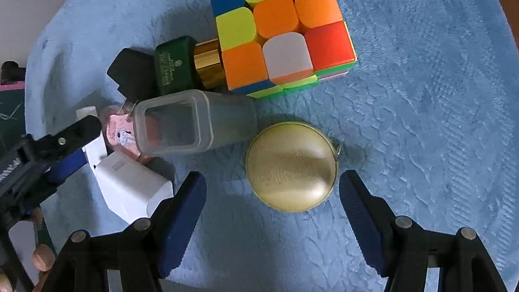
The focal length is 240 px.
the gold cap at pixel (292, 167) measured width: 52 millimeters
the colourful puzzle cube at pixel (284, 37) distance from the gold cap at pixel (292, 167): 69 millimeters
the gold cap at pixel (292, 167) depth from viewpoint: 127 millimeters
